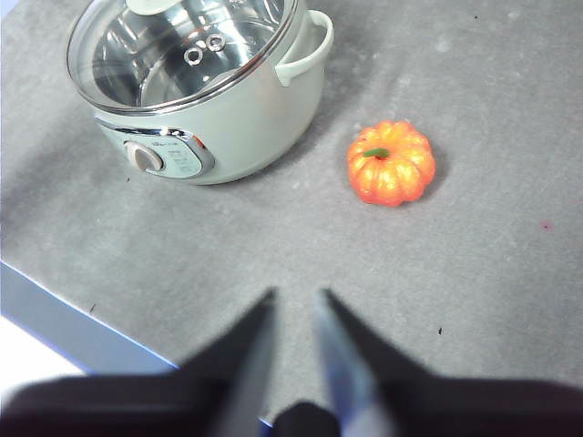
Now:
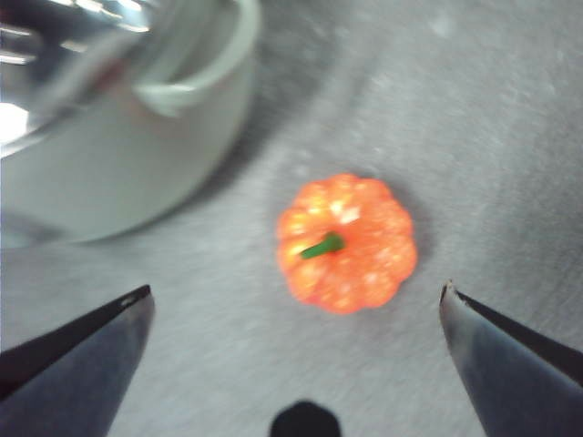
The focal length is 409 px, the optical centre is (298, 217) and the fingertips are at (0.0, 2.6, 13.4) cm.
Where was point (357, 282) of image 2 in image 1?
[398, 173]
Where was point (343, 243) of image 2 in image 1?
[389, 152]
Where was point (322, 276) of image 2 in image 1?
[376, 171]
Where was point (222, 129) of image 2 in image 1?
[309, 107]
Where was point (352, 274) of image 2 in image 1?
[395, 168]
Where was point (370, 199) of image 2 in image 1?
[403, 129]
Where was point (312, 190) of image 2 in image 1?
[367, 130]
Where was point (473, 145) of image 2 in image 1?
[468, 110]
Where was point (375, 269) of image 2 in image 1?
[409, 165]
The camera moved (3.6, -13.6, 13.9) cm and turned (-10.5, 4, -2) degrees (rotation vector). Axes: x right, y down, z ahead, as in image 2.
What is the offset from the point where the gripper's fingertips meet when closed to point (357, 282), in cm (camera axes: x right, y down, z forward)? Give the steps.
Same point in image 1: (398, 173)
Lens distortion: small
Without the rotation = (398, 173) rotated by (10.5, -4, 2) degrees = (374, 99)
Parallax in y = 99 − 282 = -183 px
Pixels from centre = 99 − 217 = -118 px
Depth = (focal length × move down − pixels from centre × move ahead) ÷ parallax = (409 × (-13.6) − (-118) × 13.9) ÷ (-183) = (-5562.4 − (-1640.2)) ÷ (-183) = -3922.2 ÷ (-183) = 21.4 cm
Right of the camera = (x − centre x) × depth ÷ focal length = (357 − 298) × 21.4 ÷ 409 = 3.1 cm
Down from the camera = (y − centre y) × depth ÷ focal length = (282 − 217) × 21.4 ÷ 409 = 3.4 cm
Offset = (right, down, depth) − fingertips = (3.1, 3.4, 21.4) − (0.0, 2.6, 13.4) = (3.1, 0.8, 8.0) cm
Between the fingers? no
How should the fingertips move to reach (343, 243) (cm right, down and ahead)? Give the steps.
Same point in image 1: (389, 152)
Lens distortion: small
Without the rotation = (389, 152) rotated by (10.5, -4, 2) degrees = (367, 76)
Parallax in y = 76 − 243 = -167 px
Pixels from centre = 76 − 217 = -141 px
Depth = (focal length × move down − pixels from centre × move ahead) ÷ parallax = (409 × (-13.6) − (-141) × 13.9) ÷ (-167) = (-5562.4 − (-1959.9)) ÷ (-167) = -3602.5 ÷ (-167) = 21.6 cm
Right of the camera = (x − centre x) × depth ÷ focal length = (343 − 298) × 21.6 ÷ 409 = 2.4 cm
Down from the camera = (y − centre y) × depth ÷ focal length = (243 − 217) × 21.6 ÷ 409 = 1.4 cm
Offset = (right, down, depth) − fingertips = (2.4, 1.4, 21.6) − (0.0, 2.6, 13.4) = (2.4, -1.2, 8.2) cm
Between the fingers? no
